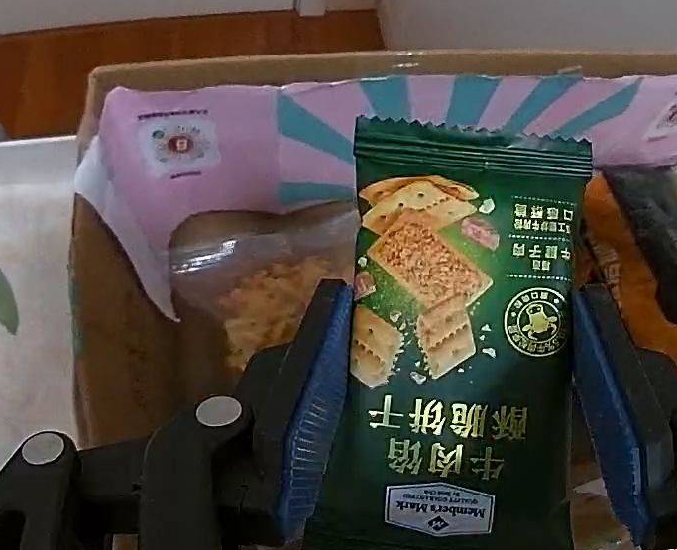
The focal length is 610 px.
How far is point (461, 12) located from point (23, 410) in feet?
2.643

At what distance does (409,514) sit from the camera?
0.111 m

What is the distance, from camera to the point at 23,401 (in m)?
0.244

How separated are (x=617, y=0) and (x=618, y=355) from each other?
486 millimetres

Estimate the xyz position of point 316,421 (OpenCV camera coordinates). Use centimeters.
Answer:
(-0.4, 2.3, 9.5)

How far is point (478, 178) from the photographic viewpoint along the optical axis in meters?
0.122

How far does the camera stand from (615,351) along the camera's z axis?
92 millimetres

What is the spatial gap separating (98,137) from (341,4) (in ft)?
3.992

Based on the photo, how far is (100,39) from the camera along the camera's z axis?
3.879 feet

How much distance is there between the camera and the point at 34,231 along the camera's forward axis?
0.881 feet

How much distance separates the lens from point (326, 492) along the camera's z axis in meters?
0.115

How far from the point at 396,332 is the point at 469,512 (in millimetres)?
38

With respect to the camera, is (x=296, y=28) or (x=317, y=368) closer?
(x=317, y=368)

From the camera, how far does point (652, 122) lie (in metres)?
0.250

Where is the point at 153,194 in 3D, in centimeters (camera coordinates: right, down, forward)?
(-7.4, -2.9, 23.4)

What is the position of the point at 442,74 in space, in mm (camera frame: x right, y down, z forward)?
(36, -71, 207)

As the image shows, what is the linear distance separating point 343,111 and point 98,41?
1175mm

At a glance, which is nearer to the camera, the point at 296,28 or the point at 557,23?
the point at 557,23

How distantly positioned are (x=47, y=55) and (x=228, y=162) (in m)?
1.169

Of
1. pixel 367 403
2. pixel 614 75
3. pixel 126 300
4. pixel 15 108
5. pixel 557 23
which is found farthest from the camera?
pixel 15 108

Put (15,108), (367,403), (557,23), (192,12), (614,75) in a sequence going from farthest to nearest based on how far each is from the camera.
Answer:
(192,12), (15,108), (557,23), (614,75), (367,403)

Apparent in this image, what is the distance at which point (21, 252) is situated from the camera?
0.871 feet

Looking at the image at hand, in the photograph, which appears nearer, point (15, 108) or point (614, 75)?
point (614, 75)
